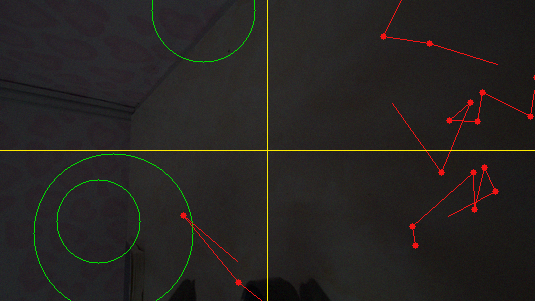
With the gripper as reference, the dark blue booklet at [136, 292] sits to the left.
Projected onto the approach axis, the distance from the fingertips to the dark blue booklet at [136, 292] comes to 0.21 m.
